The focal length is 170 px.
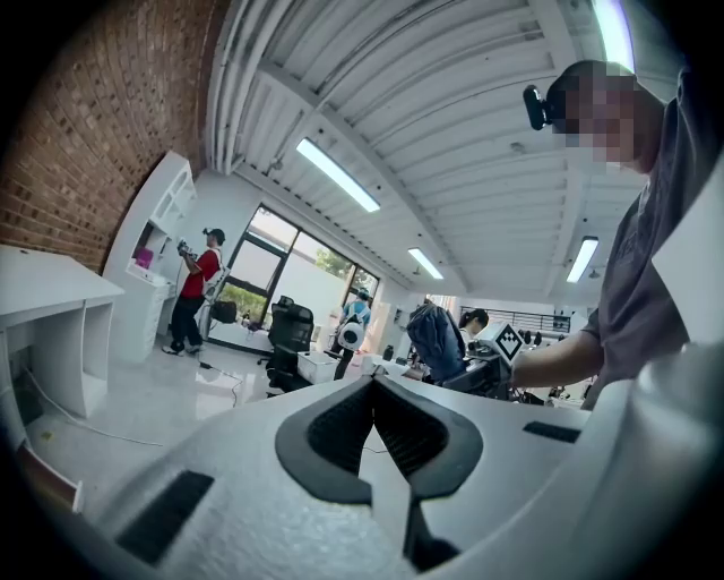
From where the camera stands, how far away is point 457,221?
2.338m

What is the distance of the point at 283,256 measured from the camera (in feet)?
10.629

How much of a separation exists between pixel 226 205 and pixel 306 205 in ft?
4.779

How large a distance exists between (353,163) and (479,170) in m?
1.528

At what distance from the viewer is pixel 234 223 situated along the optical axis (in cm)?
237.2

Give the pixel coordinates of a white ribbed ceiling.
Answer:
(453, 114)

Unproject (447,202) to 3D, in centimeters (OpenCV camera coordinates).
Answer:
(108.8, -123.8, 207.0)

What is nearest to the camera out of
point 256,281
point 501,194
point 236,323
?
point 501,194

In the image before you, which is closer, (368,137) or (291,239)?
(368,137)

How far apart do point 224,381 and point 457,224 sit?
12.309ft

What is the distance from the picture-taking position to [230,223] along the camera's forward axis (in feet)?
7.594

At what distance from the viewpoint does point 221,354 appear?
203.7 centimetres

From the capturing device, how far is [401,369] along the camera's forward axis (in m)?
2.209

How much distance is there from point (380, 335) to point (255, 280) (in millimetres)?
3182

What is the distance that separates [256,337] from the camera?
271.7cm

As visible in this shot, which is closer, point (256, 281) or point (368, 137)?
point (368, 137)

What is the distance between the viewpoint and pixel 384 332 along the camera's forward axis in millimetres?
4409

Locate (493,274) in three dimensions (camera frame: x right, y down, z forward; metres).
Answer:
(2.816, -0.400, 3.333)
